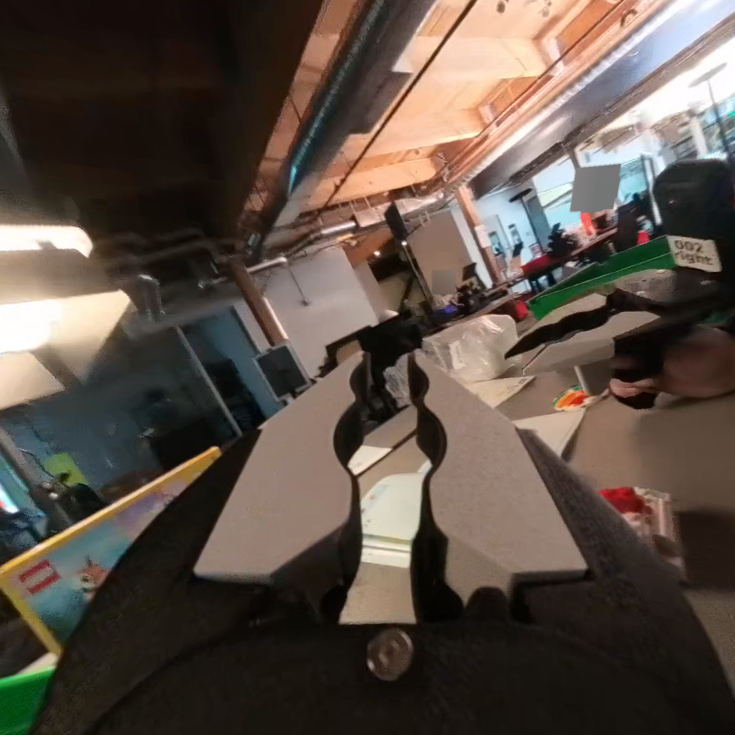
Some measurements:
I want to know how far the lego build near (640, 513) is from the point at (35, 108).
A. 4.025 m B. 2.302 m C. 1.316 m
A.
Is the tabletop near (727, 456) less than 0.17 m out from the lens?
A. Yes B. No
B.
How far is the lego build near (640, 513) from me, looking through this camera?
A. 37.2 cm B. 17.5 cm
B.
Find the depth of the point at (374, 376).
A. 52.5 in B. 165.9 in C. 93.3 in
C.
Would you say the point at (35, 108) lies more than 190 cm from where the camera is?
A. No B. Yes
B.
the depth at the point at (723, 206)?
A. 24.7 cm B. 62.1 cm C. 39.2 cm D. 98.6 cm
A.
